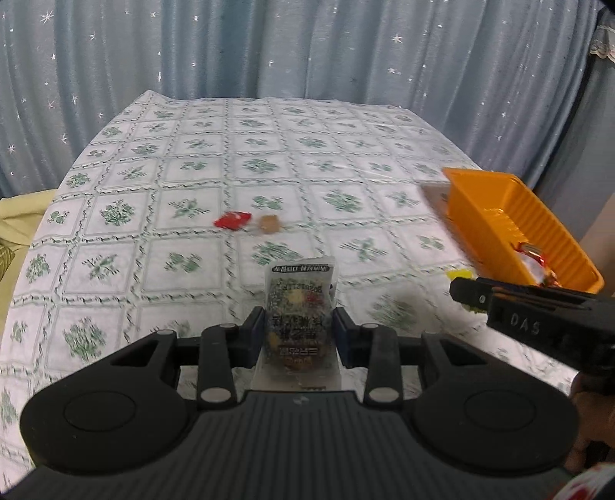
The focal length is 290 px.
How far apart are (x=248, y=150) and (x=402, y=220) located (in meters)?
0.268

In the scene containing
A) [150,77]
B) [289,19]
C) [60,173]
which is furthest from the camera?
[60,173]

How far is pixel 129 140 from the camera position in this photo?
451mm

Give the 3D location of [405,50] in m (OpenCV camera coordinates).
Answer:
(0.301, -0.551, 0.644)

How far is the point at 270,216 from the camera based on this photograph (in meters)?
0.336

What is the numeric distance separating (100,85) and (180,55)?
0.790 ft

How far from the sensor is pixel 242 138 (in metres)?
0.485

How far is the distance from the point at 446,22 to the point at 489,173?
2.162 feet

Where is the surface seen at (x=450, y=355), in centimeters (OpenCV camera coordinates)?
(4.9, 3.6, 7.9)

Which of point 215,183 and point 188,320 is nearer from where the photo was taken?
point 188,320

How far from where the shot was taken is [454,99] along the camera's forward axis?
0.840 m

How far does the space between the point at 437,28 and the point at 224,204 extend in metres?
0.883

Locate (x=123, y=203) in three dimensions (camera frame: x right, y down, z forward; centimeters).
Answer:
(-23.5, -5.3, 33.0)

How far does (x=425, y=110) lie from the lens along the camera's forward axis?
2.873ft

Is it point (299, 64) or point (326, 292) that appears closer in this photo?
point (326, 292)

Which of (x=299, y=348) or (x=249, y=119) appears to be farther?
(x=249, y=119)

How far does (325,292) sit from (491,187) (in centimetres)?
42.1

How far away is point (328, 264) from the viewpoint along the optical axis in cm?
16.6

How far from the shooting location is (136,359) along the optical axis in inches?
3.00

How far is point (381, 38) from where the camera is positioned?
63.4 centimetres

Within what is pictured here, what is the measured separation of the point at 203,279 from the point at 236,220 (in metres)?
0.080

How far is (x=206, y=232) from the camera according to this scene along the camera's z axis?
0.317 metres

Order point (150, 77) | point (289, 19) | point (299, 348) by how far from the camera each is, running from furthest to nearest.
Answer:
point (150, 77)
point (289, 19)
point (299, 348)
